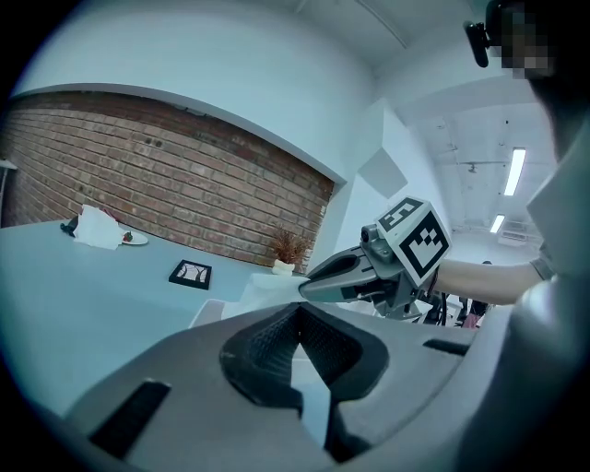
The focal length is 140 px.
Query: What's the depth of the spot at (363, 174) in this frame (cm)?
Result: Roughly 81.4 centimeters.
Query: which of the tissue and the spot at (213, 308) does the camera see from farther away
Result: That's the spot at (213, 308).
